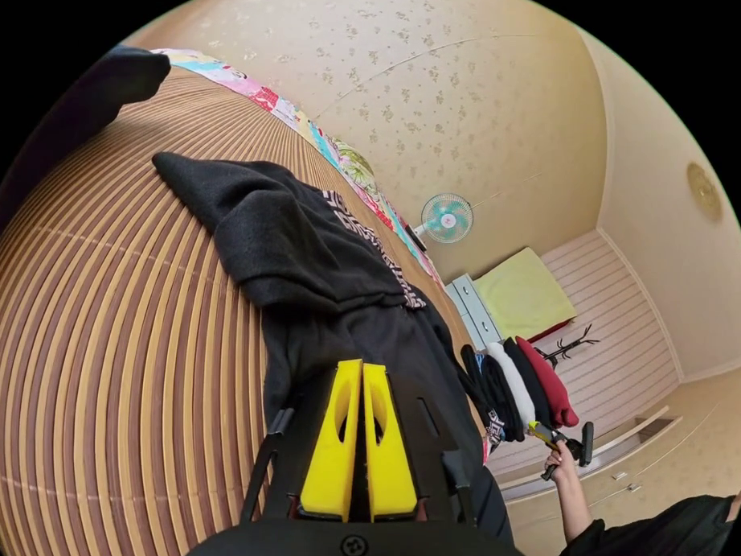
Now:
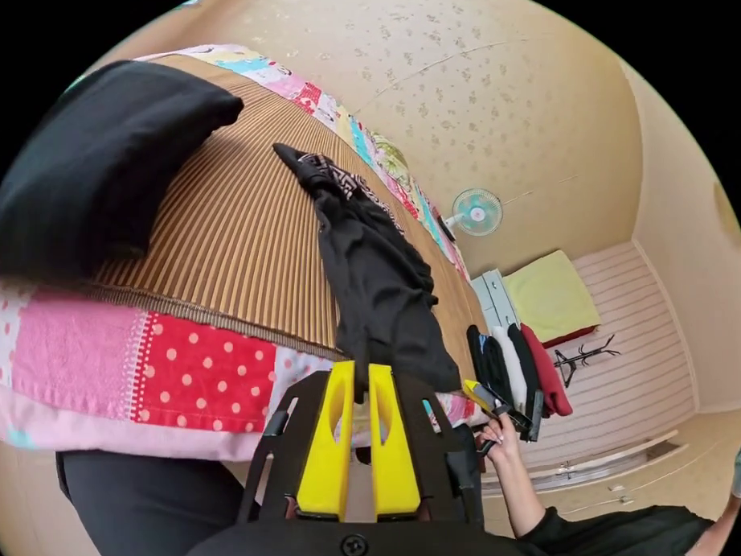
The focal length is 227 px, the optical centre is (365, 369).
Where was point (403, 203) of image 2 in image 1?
[377, 214]
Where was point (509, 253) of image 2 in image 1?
[479, 256]
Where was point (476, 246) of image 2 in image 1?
[447, 254]
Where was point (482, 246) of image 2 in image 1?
[453, 253]
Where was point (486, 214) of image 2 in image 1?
[457, 220]
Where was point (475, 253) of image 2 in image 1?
[445, 260]
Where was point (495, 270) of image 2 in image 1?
[465, 275]
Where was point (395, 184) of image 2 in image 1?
[364, 193]
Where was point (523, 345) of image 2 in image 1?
[524, 361]
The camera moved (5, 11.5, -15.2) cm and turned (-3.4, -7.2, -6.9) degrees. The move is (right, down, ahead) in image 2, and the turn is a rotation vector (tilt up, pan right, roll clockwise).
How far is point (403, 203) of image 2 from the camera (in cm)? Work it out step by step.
Same point in image 1: (377, 214)
Lens distortion: too large to triangulate
Depth ≈ 96.9 cm
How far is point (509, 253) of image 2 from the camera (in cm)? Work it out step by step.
Same point in image 1: (479, 256)
Lens distortion: too large to triangulate
Depth ≈ 223.0 cm
